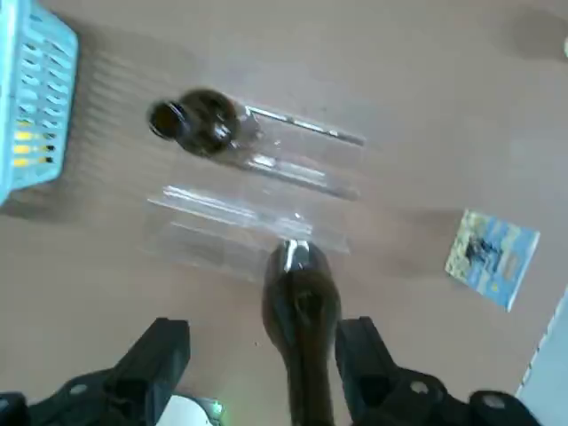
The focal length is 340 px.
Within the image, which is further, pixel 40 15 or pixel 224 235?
pixel 224 235

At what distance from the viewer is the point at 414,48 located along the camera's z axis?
564 millimetres

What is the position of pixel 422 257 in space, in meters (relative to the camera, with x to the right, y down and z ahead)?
(0.250, 0.076, 0.633)

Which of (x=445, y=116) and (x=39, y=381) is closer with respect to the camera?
(x=445, y=116)

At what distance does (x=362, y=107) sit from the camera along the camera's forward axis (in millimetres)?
581

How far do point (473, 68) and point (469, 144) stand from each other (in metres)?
0.125

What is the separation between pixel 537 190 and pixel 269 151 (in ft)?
1.596

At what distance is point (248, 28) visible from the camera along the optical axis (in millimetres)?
555

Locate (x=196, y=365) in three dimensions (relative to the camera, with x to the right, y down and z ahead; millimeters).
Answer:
(-177, 291, 670)

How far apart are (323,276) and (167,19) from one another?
0.485 metres

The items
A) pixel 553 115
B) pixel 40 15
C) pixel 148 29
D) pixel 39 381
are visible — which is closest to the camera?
pixel 40 15

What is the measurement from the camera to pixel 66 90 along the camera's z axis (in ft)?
1.795

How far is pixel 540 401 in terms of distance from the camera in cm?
69.4

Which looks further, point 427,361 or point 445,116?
point 427,361

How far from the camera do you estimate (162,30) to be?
1.815 ft

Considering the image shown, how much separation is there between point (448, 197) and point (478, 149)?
0.097 metres

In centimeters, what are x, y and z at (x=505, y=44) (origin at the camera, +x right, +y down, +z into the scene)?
(36.3, -28.6, 56.5)

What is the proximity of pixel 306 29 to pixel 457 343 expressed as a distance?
2.101ft

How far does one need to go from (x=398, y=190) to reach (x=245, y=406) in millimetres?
521

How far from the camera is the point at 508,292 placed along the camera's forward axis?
0.491 metres

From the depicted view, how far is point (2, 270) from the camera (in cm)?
62.5

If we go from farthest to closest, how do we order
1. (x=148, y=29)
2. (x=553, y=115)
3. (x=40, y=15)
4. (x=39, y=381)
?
(x=39, y=381) → (x=553, y=115) → (x=148, y=29) → (x=40, y=15)

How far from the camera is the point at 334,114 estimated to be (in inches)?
22.95
